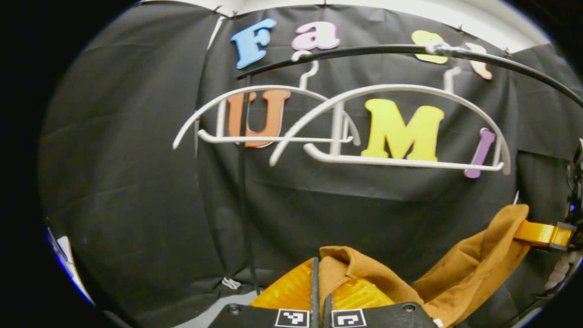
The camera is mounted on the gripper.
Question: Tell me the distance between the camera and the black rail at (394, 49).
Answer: Roughly 17.9 cm from the viewpoint.

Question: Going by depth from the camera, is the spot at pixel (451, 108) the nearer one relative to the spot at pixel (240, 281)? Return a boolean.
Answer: true

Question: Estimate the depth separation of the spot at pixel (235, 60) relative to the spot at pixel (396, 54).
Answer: Around 21.2 cm, I think.

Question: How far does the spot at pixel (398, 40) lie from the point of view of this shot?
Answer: Close to 57.4 cm.

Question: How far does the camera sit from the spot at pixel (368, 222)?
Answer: Depth: 73.6 cm.

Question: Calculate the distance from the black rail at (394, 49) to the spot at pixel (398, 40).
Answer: 68.0 cm or so.

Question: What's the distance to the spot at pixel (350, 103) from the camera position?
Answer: 68.9 cm or so.

